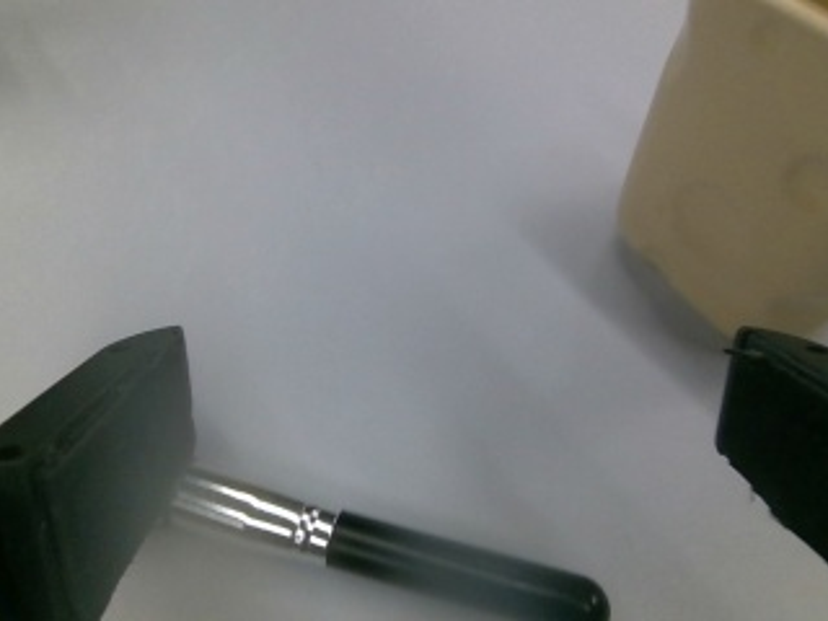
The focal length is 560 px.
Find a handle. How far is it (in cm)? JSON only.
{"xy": [467, 575], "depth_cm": 15.6}
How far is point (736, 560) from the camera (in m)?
0.164
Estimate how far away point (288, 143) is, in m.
0.272
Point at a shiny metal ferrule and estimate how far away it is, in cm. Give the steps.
Location: (218, 503)
Edge pixels: (246, 536), (260, 489)
Apparent size = sqrt((260 - 246)^2 + (536 - 489)^2) = 49 px
True size ≈ 1.5 cm
Depth = focal length * true size / apparent size = 560 * 1.5 / 49 = 17.1 cm
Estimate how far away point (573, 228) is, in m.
0.231
